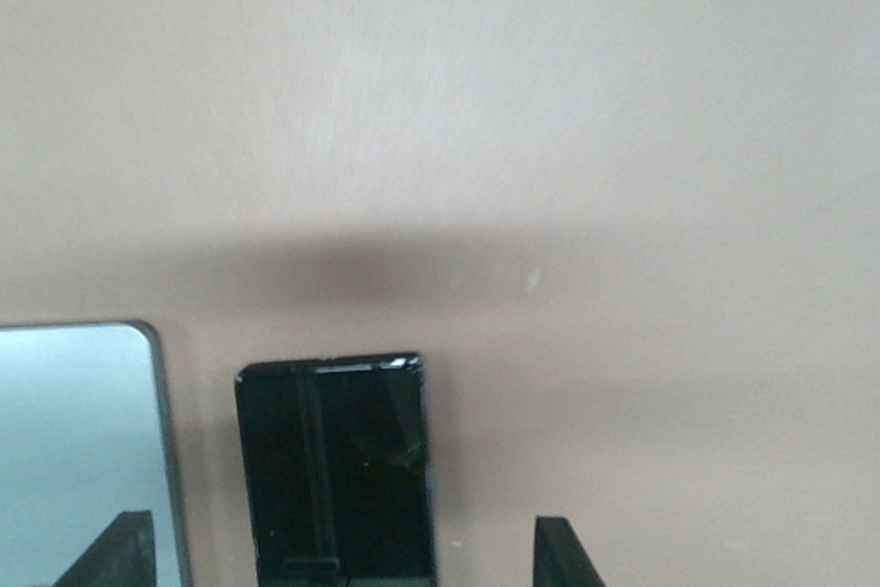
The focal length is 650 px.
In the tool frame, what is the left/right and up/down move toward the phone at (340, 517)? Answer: To line the gripper up with the phone at (340, 517) in its own frame, it should move 9 millimetres left and 38 millimetres down.
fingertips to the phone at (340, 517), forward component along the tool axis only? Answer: Moving straight along its axis, the tool tip reaches the level of the phone at (340, 517) after 86 millimetres.
